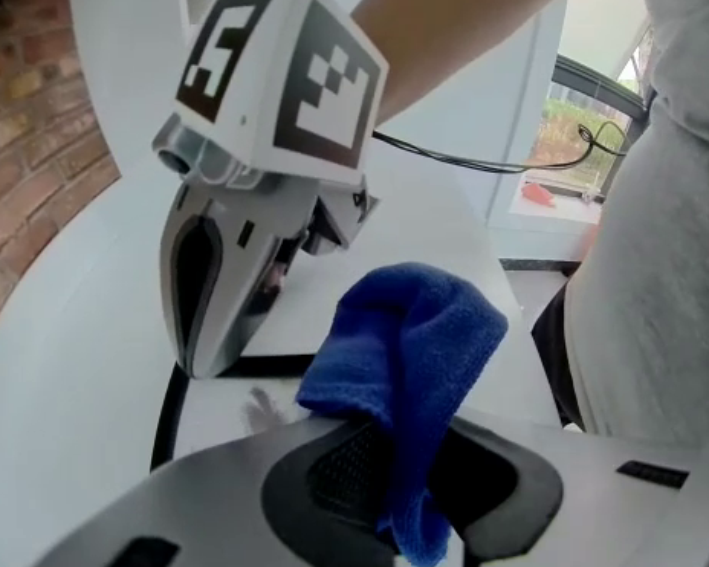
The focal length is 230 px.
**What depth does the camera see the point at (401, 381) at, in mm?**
87 mm.

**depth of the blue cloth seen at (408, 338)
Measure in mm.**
88 mm.

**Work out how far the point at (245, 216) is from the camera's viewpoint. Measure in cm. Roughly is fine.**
10 cm.

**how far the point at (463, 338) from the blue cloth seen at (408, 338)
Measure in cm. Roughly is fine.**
2 cm.

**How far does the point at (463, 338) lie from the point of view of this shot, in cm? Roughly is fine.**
8 cm.

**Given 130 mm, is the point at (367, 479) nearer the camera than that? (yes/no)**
Yes.

